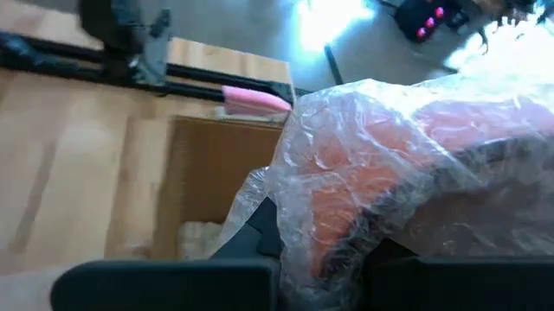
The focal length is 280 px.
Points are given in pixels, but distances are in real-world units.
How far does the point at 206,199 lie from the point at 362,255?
0.321 m

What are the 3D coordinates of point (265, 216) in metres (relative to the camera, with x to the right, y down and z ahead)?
(-0.003, 0.017, 0.078)

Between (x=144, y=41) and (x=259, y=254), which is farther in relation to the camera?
(x=144, y=41)

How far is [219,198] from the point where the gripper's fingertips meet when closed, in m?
0.269

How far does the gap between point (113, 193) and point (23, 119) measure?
0.582 ft

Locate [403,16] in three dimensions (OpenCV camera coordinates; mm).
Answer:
(1303, -1428, 2834)

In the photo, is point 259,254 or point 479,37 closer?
point 259,254

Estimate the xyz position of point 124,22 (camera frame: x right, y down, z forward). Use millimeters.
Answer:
(-226, -201, 413)

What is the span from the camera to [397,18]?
9.496 feet

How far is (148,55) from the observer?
47.6cm

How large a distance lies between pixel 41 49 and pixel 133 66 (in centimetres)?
14.5

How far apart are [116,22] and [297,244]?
1.543 feet

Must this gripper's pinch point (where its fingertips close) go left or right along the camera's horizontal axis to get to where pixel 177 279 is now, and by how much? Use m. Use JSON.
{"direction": "left", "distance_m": 0.023}

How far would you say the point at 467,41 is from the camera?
10.488 ft

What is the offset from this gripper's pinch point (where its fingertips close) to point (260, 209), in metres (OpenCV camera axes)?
(-0.015, -0.003, -0.025)

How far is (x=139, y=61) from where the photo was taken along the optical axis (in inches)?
18.60

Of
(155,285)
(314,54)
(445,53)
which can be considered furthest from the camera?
(445,53)

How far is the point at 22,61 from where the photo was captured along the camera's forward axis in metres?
0.430

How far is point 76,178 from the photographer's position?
39.8 cm

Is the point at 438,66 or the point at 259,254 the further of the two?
the point at 438,66

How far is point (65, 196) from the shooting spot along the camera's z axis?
1.251 feet

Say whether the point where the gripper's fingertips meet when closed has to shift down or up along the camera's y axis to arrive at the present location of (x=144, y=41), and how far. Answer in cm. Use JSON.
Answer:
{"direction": "up", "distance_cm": 20.8}

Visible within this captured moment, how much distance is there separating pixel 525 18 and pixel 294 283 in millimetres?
3685

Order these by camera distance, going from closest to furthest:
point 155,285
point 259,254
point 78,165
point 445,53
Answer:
point 155,285 → point 259,254 → point 78,165 → point 445,53

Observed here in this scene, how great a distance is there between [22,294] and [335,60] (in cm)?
224.5

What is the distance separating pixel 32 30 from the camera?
0.476m

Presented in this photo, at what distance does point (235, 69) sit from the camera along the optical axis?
1.960ft
